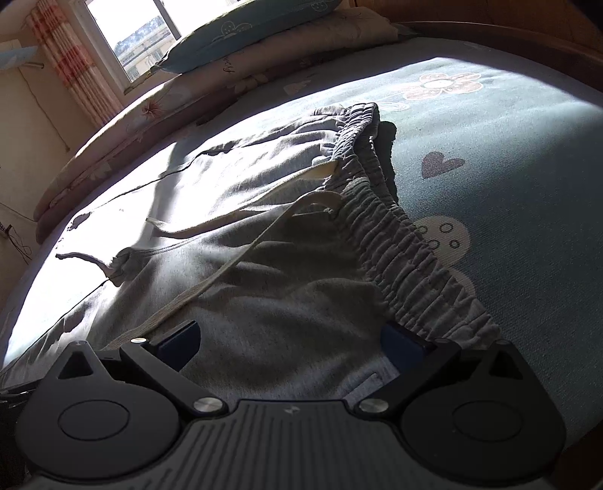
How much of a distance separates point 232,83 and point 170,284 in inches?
33.35

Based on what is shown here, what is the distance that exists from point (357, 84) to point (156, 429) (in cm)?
54.6

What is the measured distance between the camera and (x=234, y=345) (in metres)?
0.165

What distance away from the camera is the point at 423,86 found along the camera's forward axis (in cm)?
33.1

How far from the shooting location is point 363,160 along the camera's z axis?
0.219m

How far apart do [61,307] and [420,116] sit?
58.9cm

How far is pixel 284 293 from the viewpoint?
170mm

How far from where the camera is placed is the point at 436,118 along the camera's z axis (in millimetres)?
252

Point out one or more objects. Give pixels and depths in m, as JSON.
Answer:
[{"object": "bed", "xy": [509, 158], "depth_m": 0.167}]

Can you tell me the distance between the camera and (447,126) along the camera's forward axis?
0.761 feet

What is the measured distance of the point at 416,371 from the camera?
0.226 ft

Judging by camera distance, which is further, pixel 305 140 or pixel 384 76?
pixel 384 76

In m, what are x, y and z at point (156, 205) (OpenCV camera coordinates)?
(-0.213, -0.083, 0.396)

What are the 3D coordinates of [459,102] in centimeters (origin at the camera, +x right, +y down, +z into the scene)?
(20.4, -19.3, 26.0)

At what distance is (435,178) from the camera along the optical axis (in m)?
0.193

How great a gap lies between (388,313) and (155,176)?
21.67 inches

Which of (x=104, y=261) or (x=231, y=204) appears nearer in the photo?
(x=231, y=204)

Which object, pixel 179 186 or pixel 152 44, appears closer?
pixel 179 186
